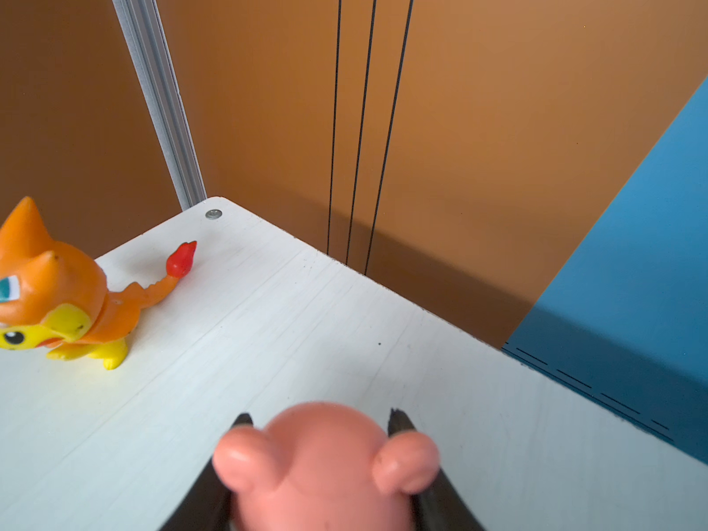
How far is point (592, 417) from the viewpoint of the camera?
0.466 ft

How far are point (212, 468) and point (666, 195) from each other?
33.4cm

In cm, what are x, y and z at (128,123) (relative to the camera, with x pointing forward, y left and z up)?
(45.4, 37.9, 22.3)

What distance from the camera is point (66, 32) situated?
34.6 centimetres

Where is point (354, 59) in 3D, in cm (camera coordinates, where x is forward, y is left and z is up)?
(30.4, 0.2, 20.0)

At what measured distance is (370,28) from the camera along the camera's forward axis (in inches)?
11.02

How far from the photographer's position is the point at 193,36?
0.39m

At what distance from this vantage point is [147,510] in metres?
0.10

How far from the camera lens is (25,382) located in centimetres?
11.7

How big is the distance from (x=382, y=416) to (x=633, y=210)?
0.27 metres

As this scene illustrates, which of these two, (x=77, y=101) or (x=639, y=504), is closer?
(x=639, y=504)

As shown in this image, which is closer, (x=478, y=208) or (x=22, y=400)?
(x=22, y=400)

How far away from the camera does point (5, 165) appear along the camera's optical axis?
344mm

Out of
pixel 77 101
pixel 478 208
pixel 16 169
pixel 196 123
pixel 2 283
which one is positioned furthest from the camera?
pixel 196 123

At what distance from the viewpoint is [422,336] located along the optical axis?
0.16 metres

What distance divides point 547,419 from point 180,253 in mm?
192

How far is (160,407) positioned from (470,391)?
0.445 feet
